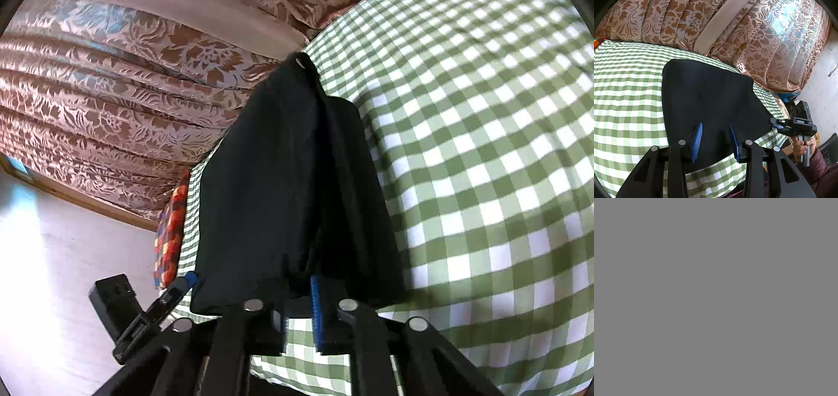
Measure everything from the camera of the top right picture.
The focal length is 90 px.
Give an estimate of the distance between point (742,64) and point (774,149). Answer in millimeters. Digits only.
613
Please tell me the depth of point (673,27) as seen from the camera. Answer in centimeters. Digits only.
27.5
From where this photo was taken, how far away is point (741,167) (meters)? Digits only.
0.168
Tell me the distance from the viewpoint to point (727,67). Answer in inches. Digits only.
20.6
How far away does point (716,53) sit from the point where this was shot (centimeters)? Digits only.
52.3
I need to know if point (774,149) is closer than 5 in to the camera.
Yes
